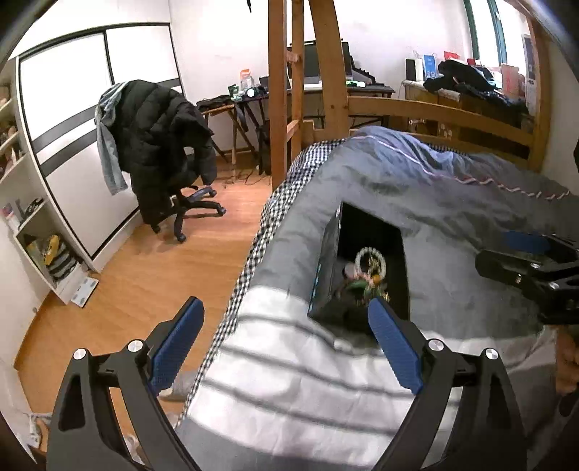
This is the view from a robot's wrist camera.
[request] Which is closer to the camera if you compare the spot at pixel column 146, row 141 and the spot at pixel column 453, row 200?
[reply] the spot at pixel column 453, row 200
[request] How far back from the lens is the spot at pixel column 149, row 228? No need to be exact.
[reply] 1592 millimetres
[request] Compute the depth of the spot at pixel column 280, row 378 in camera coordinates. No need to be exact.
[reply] 200 millimetres
